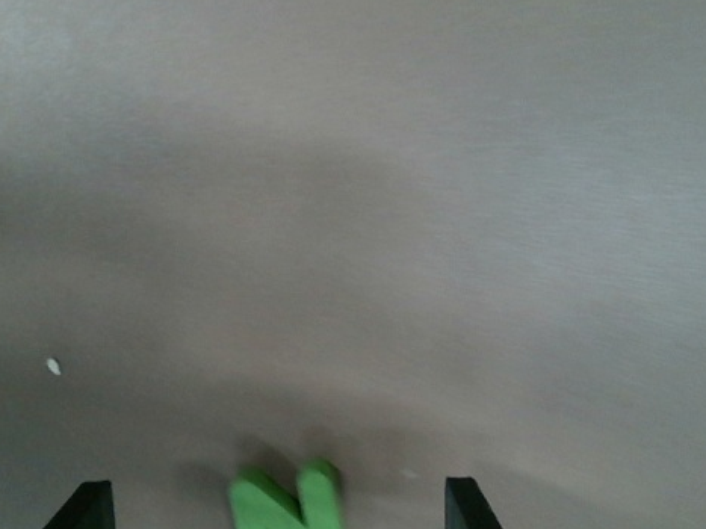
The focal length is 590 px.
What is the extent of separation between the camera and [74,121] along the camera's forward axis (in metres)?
0.16

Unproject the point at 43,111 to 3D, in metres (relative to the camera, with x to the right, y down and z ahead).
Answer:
(-0.088, -0.044, 0.161)

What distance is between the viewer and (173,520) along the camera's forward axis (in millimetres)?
174

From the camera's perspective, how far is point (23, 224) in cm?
16.5

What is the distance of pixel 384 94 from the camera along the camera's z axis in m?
0.16

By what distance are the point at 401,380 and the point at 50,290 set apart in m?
0.11

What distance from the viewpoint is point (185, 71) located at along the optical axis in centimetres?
15.9

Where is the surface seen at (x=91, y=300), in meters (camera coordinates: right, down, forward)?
(-0.077, 0.010, 0.167)

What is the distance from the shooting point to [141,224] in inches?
6.45

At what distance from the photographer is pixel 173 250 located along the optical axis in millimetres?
165

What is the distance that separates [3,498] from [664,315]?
0.669 ft

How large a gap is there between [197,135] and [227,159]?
0.42 inches

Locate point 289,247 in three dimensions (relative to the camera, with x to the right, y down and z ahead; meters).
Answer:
(-0.018, -0.005, 0.164)

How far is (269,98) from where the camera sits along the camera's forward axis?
0.523ft

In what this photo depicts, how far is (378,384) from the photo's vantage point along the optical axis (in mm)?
168

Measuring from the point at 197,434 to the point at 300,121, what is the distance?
96 mm

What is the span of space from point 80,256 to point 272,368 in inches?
2.54
